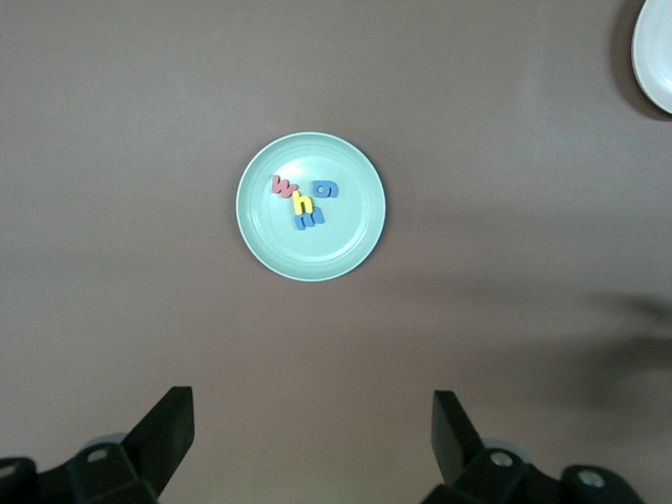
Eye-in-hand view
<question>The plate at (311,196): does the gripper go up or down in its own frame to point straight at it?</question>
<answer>up</answer>
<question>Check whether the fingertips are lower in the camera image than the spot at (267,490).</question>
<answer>no</answer>
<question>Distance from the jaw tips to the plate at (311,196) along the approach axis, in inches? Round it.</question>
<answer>16 inches</answer>
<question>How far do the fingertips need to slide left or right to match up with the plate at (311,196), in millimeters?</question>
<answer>left 29 millimeters</answer>
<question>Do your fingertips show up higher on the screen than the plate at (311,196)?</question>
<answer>no</answer>
